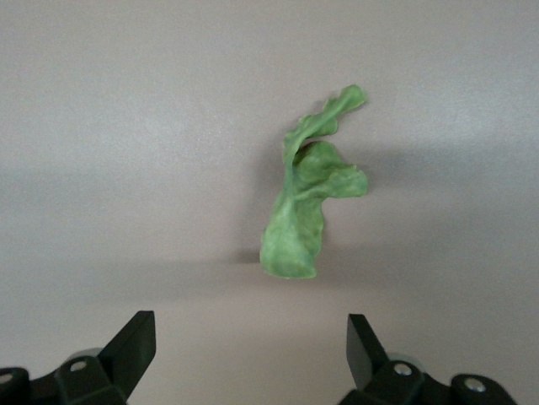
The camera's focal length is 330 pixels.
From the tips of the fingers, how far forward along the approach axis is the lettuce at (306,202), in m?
0.079

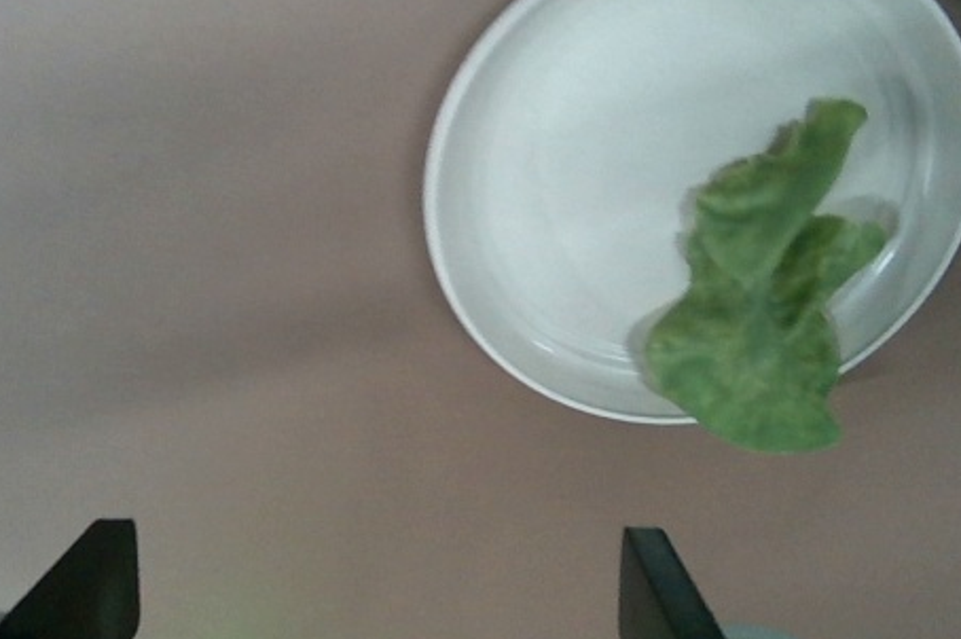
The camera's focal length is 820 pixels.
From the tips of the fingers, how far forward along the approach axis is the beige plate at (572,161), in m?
0.161

